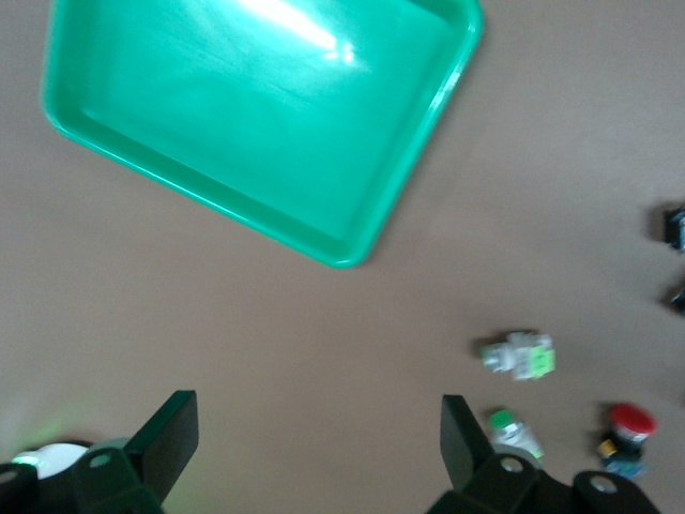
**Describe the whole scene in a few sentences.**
A shiny green tray lies empty on a plain greyish-brown surface at the top of the view. Several small parts, including one with a red cap and others in grey and green, are scattered on the right side. Two black gripper fingers reach in from the bottom edge, with a white rounded object partly visible near the left one.

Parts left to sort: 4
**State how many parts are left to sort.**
4 parts

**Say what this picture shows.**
It shows a robot gripper's black fingers over a greyish-brown surface with a green tray and several small button-like parts.

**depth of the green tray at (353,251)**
Approx. 39.1 cm.

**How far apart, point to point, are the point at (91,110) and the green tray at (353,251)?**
Approx. 29.4 cm.

